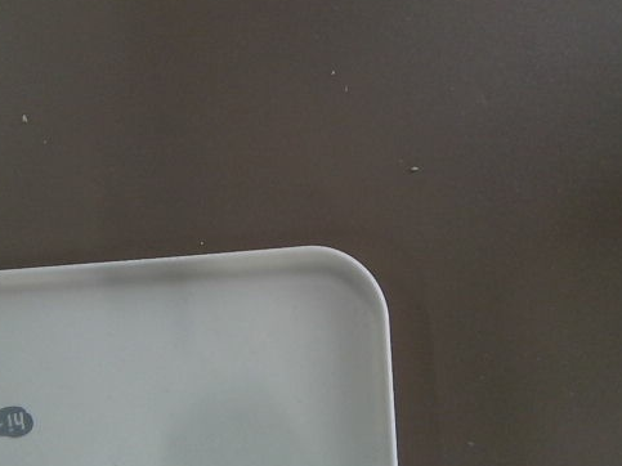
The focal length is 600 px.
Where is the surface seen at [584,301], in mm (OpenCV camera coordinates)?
(114, 29, 251)

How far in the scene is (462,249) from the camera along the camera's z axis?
0.870ft

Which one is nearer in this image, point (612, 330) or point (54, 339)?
point (612, 330)

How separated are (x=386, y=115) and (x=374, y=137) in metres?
0.012

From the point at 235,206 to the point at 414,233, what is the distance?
8.8 cm

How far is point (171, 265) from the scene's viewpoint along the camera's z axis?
294 millimetres

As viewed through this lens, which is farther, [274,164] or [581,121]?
[274,164]

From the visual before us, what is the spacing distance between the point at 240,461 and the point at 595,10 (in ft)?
0.841

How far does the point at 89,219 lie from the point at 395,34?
7.10 inches

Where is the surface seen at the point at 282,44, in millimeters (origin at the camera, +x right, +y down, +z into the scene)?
(-14, -92, 295)

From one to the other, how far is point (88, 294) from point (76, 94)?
4.27 inches

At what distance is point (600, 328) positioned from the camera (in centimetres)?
24.9

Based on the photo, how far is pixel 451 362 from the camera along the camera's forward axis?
0.856 feet

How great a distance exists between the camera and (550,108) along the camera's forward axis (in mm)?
263

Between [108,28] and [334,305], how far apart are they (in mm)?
192

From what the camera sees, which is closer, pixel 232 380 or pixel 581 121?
pixel 581 121

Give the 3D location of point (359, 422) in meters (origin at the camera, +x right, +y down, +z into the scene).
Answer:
(0.022, 0.086, 0.266)

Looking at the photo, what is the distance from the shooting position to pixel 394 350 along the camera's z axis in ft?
0.877

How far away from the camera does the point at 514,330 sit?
256 millimetres

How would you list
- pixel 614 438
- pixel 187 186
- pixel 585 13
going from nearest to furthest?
1. pixel 614 438
2. pixel 585 13
3. pixel 187 186

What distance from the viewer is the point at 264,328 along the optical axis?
0.922 ft

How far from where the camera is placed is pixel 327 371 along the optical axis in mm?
272

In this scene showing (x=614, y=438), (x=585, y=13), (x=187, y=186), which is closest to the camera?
(x=614, y=438)
